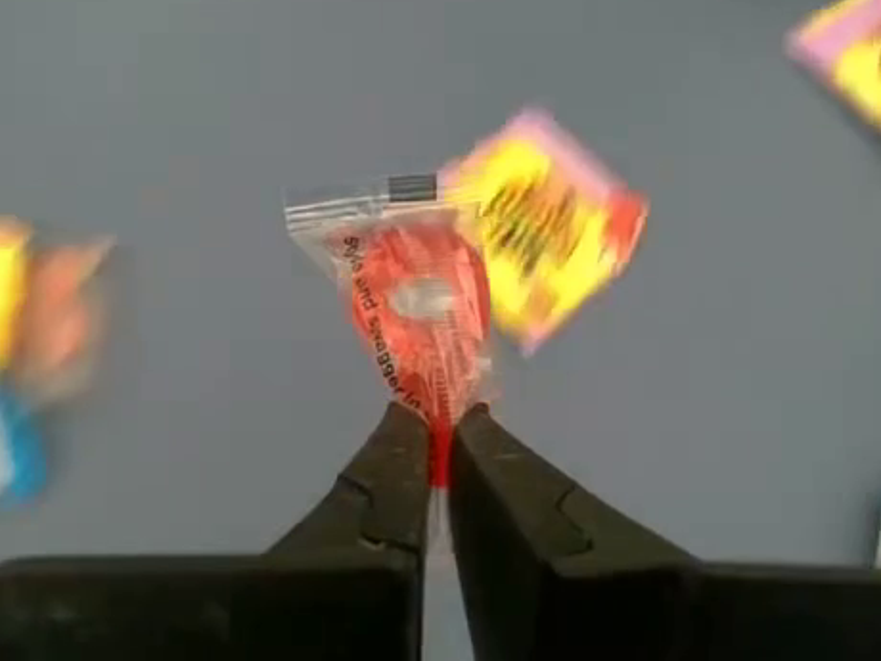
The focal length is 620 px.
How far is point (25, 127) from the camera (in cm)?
26.7
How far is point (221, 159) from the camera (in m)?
0.26
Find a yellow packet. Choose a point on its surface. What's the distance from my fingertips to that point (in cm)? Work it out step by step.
Where the fingertips would meet: at (446, 425), depth ≈ 10.9 cm
Yellow packet: at (556, 217), depth ≈ 24.9 cm
Ahead = object depth - fingertip depth = 24.9 - 10.9 = 14.0 cm
Right of the fingertips ≈ 5.7 cm
Down from the fingertips ≈ -6.0 cm
Total distance = √(ahead² + right² + down²) = √(14.0² + 5.7² + (-6.0)²) = 16.3 cm
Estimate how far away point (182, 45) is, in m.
0.28
